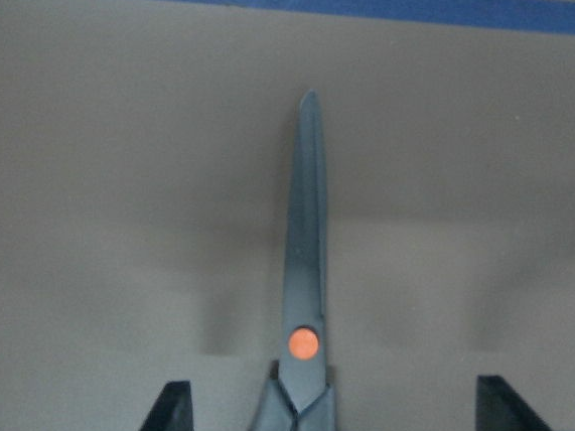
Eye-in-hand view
Estimate the distance that separates point x=203, y=162 and point x=260, y=150. Give it in mm. Just the number. 19
Work out how far point x=375, y=132 is from point x=506, y=131. Give it in mm. Just the number. 43
what is distance of point x=454, y=427 to the camera
Give it in mm. Just the number. 168
At what distance from the camera does point x=203, y=162 appear in mm? Just the number. 155
What's the range from the camera to point x=141, y=38 in mm? Just the number. 149
How far does the camera sit from point x=375, y=132 in mm? Just the number. 153
